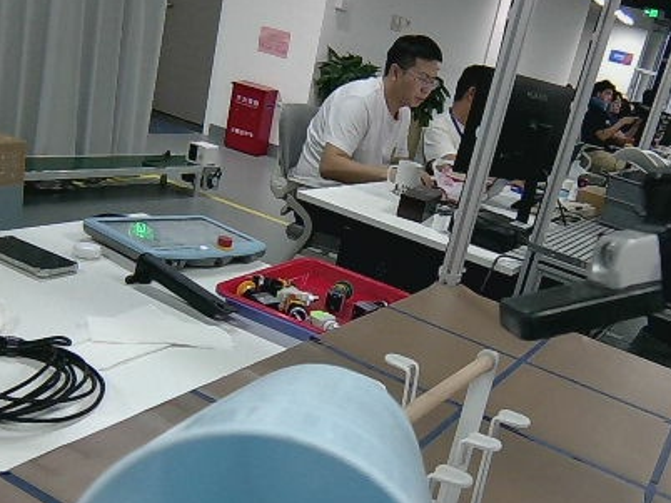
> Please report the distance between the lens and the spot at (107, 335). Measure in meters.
1.12 m.
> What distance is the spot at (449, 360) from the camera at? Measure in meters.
1.09 m.
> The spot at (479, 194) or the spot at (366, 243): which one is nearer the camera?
The spot at (479, 194).
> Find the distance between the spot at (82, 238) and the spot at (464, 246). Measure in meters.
0.70 m.
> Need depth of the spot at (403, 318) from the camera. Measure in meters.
1.22 m.
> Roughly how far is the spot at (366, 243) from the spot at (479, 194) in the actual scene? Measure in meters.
0.88 m.
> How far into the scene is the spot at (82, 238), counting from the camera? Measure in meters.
1.46 m.
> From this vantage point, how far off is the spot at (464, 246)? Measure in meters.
1.39 m.
